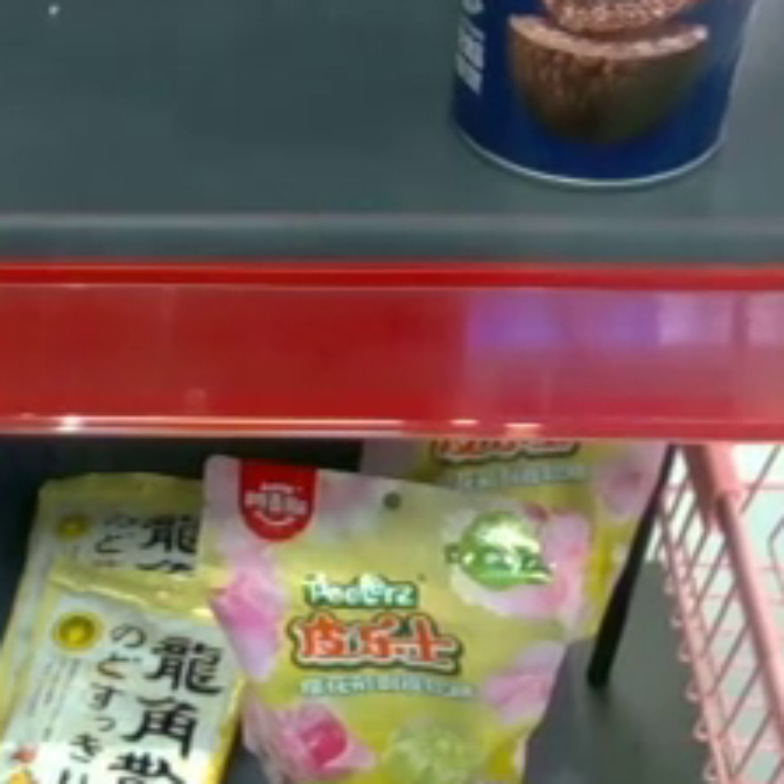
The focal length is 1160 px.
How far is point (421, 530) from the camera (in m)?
0.495
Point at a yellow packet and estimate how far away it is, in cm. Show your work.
Position in the image: (99, 778)
Edge pixels: (16, 709), (227, 761)
Apparent size = √((227 - 16)² + (761 - 709)²) = 217 px
True size ≈ 11.5 cm
Distance from the camera = focal length × true size / apparent size = 1160 × 11.5 / 217 = 61.5 cm
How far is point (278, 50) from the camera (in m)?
0.304
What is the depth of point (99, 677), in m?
0.627
